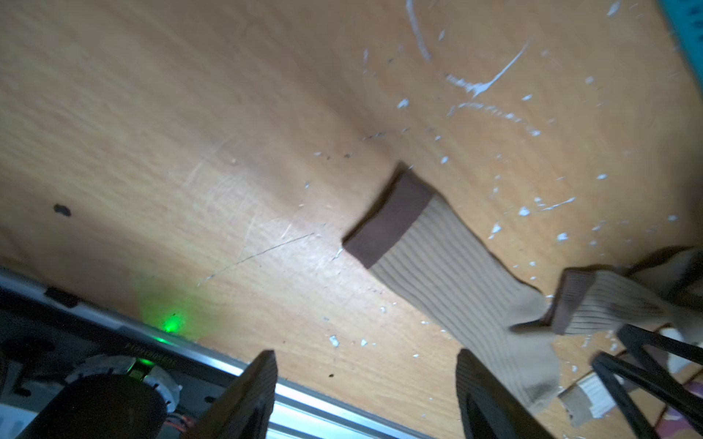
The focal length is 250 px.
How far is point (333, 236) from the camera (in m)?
0.176
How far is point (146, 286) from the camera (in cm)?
16.5
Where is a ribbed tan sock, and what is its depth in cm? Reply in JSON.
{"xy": [413, 244], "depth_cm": 18.9}
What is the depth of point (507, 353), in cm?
25.3
